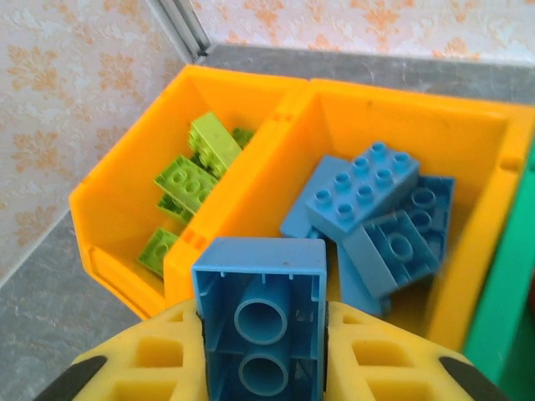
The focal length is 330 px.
Q1. Suppose the small square blue brick near (387, 250) leans over sideways onto the light blue lego near (261, 287). Which side of the small square blue brick near (387, 250) should be propped, left or right, camera's view?
A1. left

Q2. If the small square blue brick near (387, 250) is nudged a bit to the left in the camera view, does the horizontal gap between it and the longer blue brick near (296, 225) shrink?
A2. yes

Q3. Which of the light blue brick near (355, 294) or the longer blue brick near (296, 225) sits with a smaller gap to the image's lower border?
A3. the light blue brick

Q4. If two balls were rolled at equal speed straight from the camera, one to the light blue lego near (261, 287) and one to the longer blue brick near (296, 225), which object would be hit later, the light blue lego near (261, 287) or the longer blue brick near (296, 225)?
A4. the longer blue brick

Q5. If the two objects were slid sideways until they lined up along the camera's line of sight, which would block the other from view, the small square blue brick near (387, 250) or the light blue lego near (261, 287)?
A5. the light blue lego

